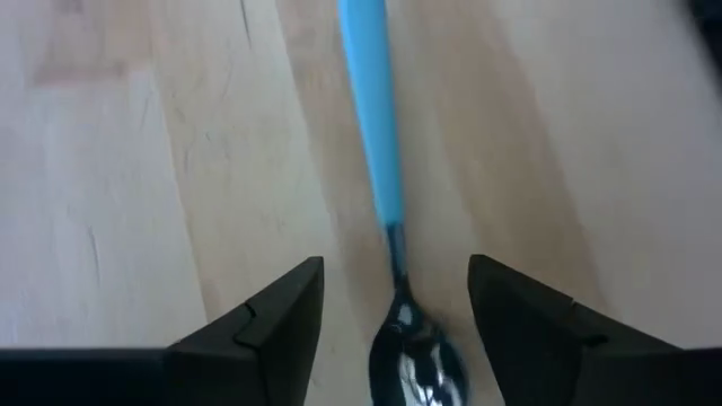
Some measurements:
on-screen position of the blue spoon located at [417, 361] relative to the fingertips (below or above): below
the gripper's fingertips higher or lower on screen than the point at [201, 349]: higher
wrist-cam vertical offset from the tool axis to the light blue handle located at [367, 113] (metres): up 0.04
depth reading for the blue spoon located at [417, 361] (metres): 0.11
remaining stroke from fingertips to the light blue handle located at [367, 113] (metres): 0.02
